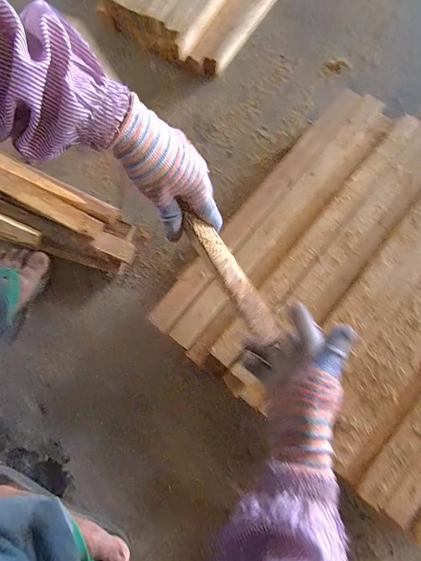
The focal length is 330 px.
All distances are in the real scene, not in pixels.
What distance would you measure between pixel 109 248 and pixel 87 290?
3.26 inches

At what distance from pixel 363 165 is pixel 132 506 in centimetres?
65.2

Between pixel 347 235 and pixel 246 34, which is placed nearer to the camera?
pixel 347 235

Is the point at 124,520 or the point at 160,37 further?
the point at 160,37

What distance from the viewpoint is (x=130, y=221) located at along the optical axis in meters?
0.56

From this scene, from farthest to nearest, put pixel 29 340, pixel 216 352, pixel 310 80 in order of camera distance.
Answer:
1. pixel 310 80
2. pixel 29 340
3. pixel 216 352

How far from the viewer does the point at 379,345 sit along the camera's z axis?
48.1 centimetres

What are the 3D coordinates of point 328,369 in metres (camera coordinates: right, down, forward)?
(0.105, 0.079, 0.291)

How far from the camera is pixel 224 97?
2.053 ft

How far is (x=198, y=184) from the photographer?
0.32m

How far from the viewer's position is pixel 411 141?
1.799 ft

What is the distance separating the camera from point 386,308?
48.8 cm

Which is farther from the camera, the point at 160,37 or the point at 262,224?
the point at 160,37

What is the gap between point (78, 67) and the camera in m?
0.25

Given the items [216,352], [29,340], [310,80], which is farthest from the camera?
[310,80]

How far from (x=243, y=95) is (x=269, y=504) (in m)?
0.65

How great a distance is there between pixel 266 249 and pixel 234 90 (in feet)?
1.12

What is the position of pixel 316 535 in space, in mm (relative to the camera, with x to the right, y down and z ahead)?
(74, 179, 230)

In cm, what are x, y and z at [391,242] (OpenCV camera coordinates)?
(28.2, -6.0, 51.1)

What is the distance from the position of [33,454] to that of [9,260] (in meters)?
0.31

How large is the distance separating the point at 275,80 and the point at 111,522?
0.82 metres

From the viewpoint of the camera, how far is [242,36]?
643mm

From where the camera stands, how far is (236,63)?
2.098 ft
